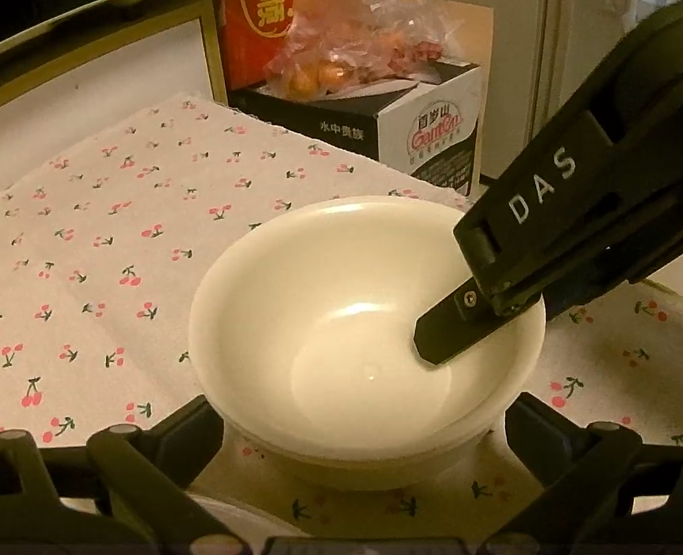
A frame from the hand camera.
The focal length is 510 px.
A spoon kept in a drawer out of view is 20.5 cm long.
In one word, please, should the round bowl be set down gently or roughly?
Gently

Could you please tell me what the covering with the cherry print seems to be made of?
Thin woven fabric

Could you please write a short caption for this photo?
An empty cream bowl sits on a cherry-patterned tablecloth, with black gripper parts around it.

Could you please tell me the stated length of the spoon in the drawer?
The spoon is stated to be 20.5 cm long.

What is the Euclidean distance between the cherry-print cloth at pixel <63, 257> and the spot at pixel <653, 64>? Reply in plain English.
From the cherry-print cloth at pixel <63, 257> to the spot at pixel <653, 64> it is 30.0 cm.

